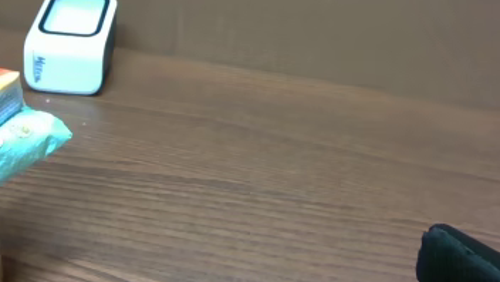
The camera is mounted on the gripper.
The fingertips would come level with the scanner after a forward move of 407mm.
